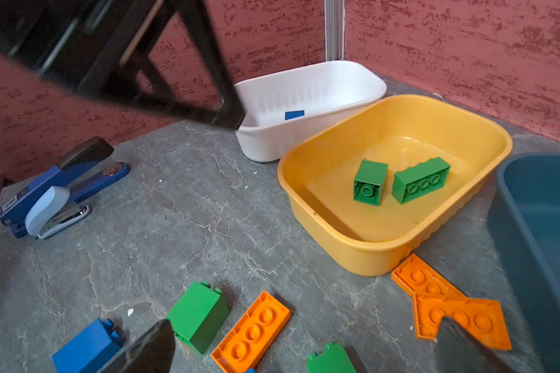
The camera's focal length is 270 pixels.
the yellow-orange plastic tub/the green brick at (198, 315) farther from lens: yellow-orange plastic tub
required jaw opening for the green brick at (198, 315) (centimetres): 4.2
the long orange studded plastic brick at (237, 354) z-depth (centimetres): 21.8
